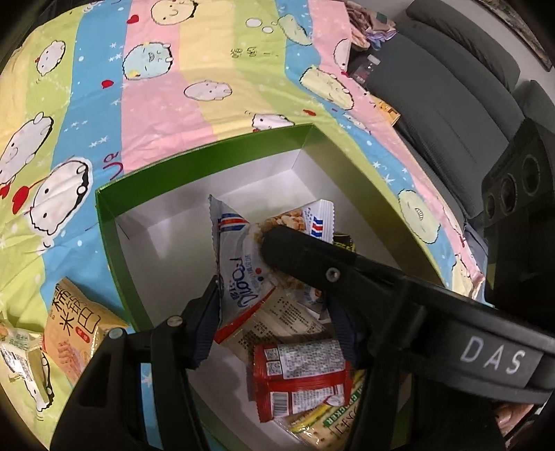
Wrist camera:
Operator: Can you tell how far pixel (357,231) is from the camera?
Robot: about 20 cm
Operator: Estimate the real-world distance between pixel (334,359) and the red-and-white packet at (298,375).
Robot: about 3 cm
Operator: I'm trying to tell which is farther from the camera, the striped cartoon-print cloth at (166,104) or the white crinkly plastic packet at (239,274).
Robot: the striped cartoon-print cloth
